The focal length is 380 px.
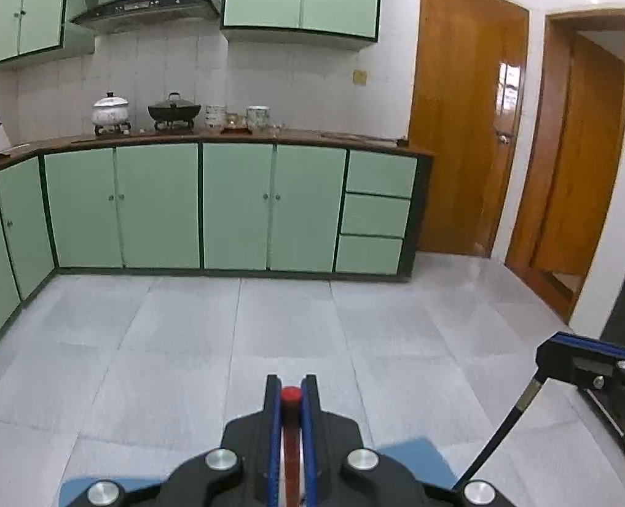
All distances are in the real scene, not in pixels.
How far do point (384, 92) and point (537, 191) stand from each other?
136.2 centimetres

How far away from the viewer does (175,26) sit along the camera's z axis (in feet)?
6.40

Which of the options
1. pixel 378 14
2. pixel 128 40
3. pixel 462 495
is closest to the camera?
pixel 462 495

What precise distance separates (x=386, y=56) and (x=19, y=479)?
9.151 ft

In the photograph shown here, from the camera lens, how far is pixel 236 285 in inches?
78.99

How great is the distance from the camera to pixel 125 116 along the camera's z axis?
74.01 inches

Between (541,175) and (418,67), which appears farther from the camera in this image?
(541,175)

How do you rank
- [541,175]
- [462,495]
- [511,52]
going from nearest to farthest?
[462,495]
[511,52]
[541,175]

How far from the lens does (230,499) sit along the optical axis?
2.43 inches

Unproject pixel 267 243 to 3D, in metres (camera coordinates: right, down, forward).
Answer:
(-0.240, -0.056, 2.025)

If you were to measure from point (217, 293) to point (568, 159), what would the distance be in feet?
8.86

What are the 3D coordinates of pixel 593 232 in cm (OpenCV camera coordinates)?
(245.4, -26.3, 261.9)

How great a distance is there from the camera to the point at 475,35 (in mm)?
2141

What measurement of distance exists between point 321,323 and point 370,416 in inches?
23.37

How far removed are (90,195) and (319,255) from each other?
1323 millimetres

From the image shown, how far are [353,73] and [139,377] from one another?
82.07 inches

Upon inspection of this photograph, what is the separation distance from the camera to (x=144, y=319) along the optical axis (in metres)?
1.62

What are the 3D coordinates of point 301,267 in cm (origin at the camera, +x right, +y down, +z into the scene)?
(-6.1, 8.0, 210.8)

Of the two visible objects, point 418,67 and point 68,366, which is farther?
point 418,67

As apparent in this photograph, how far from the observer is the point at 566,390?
139.9 centimetres

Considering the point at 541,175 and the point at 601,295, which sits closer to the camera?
the point at 601,295

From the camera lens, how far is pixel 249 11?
5.259ft

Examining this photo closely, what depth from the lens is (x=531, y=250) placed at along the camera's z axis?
265.5 cm
